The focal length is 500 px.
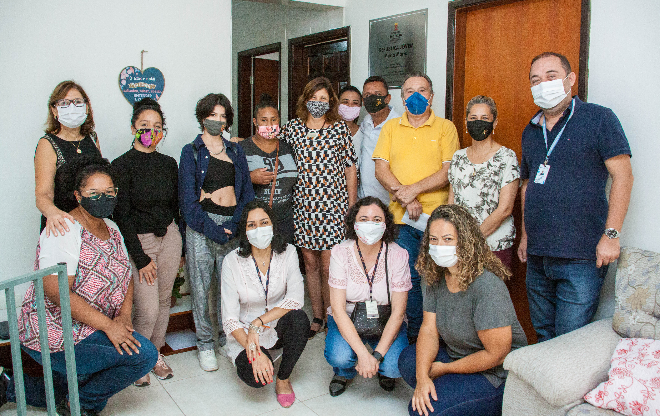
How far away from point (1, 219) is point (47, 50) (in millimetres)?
1006

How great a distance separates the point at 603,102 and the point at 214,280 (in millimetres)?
2597

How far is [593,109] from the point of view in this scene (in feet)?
7.19

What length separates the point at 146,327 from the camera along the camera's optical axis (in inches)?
106

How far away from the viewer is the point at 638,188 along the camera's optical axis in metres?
2.38

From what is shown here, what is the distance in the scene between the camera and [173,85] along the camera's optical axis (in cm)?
333

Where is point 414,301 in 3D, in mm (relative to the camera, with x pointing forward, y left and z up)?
(2875, -489, -540)

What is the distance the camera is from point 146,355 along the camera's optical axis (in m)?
2.28

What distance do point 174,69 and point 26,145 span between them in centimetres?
102

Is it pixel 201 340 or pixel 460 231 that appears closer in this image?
pixel 460 231

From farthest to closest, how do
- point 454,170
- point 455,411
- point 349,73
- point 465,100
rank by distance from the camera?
1. point 349,73
2. point 465,100
3. point 454,170
4. point 455,411

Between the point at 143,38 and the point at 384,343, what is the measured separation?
242 centimetres

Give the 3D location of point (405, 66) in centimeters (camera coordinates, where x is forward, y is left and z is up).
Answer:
(359, -55, 102)

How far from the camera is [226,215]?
282 centimetres

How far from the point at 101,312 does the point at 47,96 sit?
56.3 inches

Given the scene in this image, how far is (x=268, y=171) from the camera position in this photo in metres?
2.98

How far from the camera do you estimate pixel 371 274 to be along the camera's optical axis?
8.28 feet

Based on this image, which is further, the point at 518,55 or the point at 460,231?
the point at 518,55

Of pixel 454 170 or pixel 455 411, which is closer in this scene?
pixel 455 411

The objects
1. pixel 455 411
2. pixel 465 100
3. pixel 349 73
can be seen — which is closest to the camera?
pixel 455 411

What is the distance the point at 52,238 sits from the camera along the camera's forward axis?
213 centimetres

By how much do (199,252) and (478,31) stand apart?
7.29 ft

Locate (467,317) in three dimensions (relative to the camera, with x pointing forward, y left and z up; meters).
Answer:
(2.04, -0.56, -0.45)
